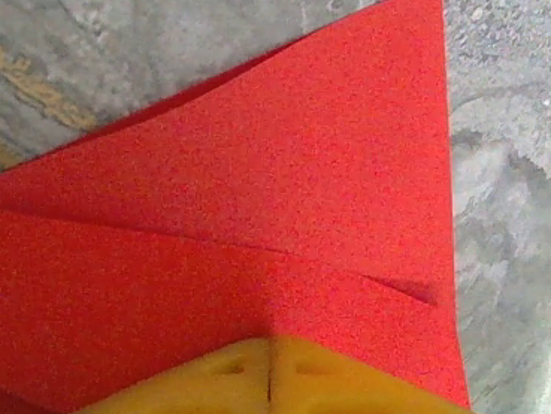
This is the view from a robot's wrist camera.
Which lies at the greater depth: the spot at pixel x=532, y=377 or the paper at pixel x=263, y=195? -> spot at pixel x=532, y=377
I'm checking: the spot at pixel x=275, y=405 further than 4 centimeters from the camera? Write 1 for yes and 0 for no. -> 1
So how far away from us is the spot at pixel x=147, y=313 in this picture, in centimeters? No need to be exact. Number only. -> 7
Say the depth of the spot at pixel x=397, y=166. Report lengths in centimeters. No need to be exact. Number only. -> 10
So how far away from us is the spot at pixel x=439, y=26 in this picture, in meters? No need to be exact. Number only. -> 0.09
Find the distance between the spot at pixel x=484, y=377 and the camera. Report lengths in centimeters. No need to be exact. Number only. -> 19
